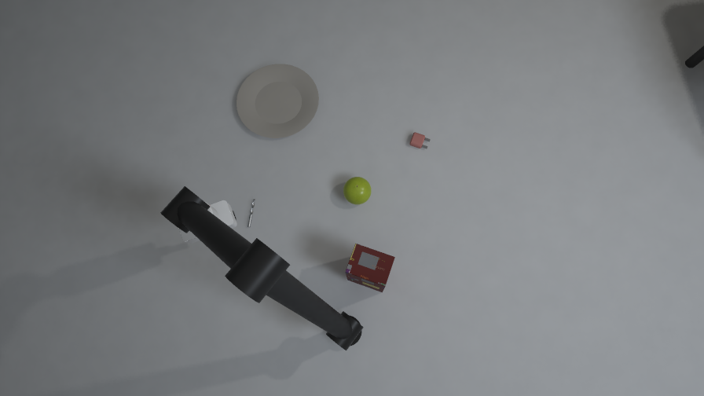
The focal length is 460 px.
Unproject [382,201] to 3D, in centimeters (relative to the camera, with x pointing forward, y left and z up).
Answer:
(117.9, -7.8, -0.9)

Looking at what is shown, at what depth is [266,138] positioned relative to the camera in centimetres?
123.5

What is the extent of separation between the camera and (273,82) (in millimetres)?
1278

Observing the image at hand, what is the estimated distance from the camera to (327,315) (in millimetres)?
758

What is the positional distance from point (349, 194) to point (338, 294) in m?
0.246

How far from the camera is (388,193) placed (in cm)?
118.4

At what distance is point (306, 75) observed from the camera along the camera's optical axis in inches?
49.95

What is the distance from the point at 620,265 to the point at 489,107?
51.7 centimetres

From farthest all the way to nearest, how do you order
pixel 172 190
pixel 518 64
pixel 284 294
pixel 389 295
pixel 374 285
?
pixel 518 64 > pixel 172 190 > pixel 389 295 > pixel 374 285 > pixel 284 294

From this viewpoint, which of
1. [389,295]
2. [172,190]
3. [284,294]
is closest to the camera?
[284,294]

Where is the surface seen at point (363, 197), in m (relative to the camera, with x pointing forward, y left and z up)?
(1.127, -0.028, 0.001)

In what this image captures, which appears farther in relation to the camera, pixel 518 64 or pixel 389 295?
pixel 518 64

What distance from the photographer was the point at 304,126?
48.20 inches

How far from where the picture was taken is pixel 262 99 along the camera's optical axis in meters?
1.265

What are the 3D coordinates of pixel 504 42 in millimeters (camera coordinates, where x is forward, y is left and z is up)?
(1304, -437, 446)

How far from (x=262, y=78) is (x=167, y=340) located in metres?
0.727

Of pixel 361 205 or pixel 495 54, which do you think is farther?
pixel 495 54

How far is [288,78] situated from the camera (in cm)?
127.7

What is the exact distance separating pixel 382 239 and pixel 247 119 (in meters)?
0.489

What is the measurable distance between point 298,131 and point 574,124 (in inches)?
29.30

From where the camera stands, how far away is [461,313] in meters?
1.095

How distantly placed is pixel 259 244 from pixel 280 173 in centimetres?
68.3

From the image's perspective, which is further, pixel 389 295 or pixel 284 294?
pixel 389 295
